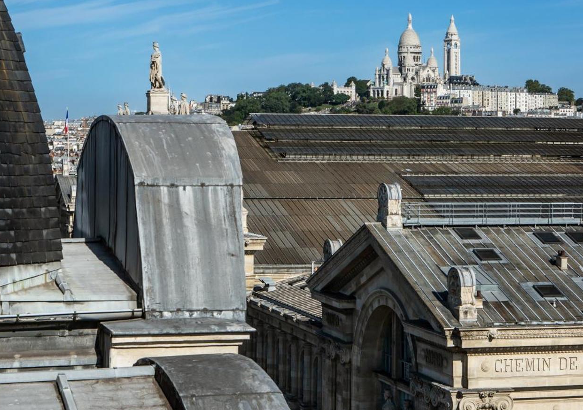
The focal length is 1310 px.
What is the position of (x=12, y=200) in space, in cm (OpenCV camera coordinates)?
(-545, -9, 2586)

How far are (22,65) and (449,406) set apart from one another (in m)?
24.4

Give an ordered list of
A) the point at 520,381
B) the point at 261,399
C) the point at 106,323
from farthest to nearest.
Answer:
the point at 520,381, the point at 106,323, the point at 261,399

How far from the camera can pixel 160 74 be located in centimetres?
3907

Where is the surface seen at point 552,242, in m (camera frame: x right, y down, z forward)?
(10.96, 1.58, 54.67)

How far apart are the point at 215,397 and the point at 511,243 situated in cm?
3669

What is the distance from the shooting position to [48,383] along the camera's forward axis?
1987cm

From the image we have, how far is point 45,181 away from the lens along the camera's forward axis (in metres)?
26.8

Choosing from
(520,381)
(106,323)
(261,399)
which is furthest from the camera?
(520,381)

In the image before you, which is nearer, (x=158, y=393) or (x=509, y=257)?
(x=158, y=393)

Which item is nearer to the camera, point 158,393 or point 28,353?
point 158,393

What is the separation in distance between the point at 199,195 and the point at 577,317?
25.7 meters

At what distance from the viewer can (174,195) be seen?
26331 millimetres

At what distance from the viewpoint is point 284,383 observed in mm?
68077

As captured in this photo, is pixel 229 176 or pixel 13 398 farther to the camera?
pixel 229 176

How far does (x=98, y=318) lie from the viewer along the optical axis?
84.6 ft

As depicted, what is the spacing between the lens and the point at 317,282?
57835 mm

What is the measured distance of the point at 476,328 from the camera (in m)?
45.8

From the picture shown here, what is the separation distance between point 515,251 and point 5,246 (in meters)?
31.5

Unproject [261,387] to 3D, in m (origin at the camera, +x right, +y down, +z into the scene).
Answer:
(-0.44, 2.69, 19.35)

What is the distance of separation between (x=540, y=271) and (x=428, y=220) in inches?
217

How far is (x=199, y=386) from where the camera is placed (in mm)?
19248

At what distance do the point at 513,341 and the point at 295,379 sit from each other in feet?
70.7
